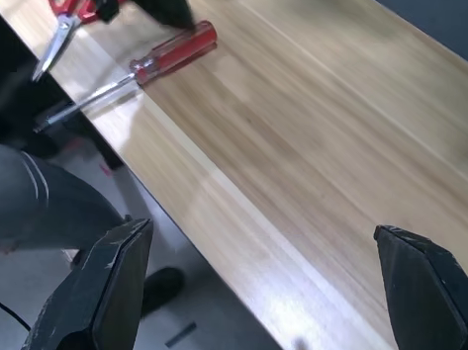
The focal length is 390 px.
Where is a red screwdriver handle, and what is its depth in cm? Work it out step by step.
Location: (191, 43)
Edges: (136, 75), (215, 30)
Apparent size = √((215 - 136)² + (75 - 30)²) = 91 px
Physical size ≈ 8.5 cm
Depth = focal length × physical size / apparent size = 390 × 8.5 / 91 = 36.4 cm
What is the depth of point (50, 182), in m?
0.387
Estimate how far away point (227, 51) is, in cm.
36.5
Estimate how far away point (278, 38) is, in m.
0.369
